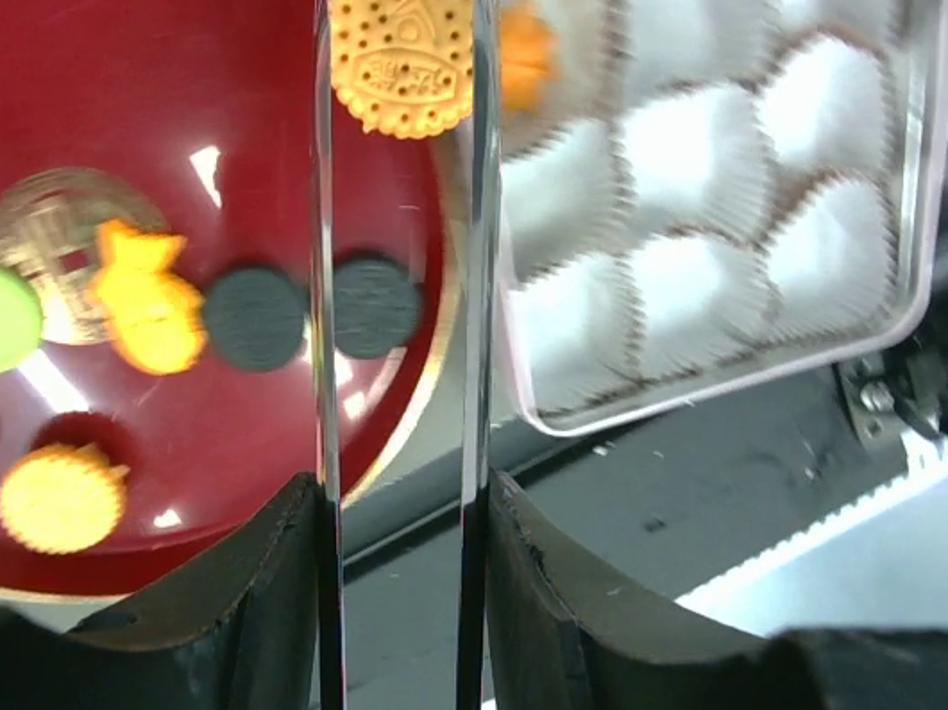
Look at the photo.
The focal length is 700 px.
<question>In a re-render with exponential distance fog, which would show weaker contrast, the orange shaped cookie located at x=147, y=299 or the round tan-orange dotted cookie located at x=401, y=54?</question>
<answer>The orange shaped cookie.</answer>
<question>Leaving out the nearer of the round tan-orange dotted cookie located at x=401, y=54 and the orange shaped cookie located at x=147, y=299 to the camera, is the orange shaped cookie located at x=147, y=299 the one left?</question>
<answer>Yes.</answer>
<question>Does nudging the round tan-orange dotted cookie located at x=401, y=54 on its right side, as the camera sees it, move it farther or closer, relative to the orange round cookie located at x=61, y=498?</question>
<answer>Closer.</answer>
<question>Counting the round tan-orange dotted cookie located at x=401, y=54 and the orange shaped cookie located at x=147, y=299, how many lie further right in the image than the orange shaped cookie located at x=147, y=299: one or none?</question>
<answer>One.</answer>
